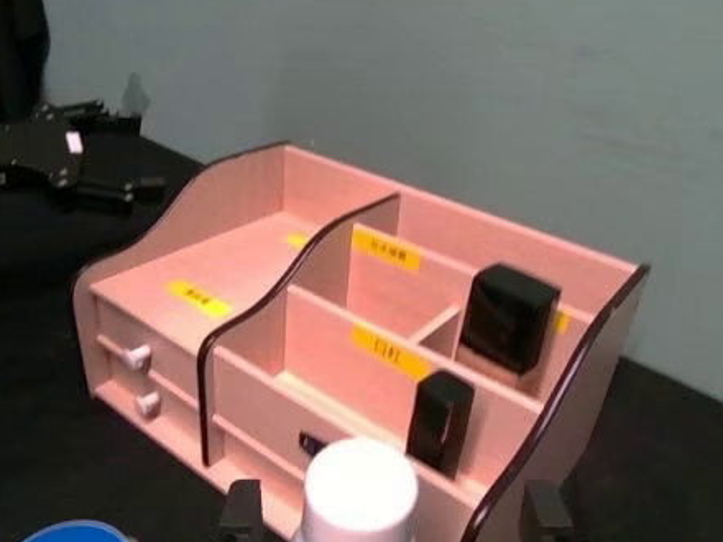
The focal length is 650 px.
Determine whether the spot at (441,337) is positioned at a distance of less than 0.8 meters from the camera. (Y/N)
Y.
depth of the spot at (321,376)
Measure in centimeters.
37.8 centimeters.
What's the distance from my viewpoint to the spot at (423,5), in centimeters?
56.3 centimeters.
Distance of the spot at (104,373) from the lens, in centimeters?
42.5 centimeters.
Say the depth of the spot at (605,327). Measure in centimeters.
30.5 centimeters.
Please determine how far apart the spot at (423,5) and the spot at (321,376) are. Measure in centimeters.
35.2 centimeters.
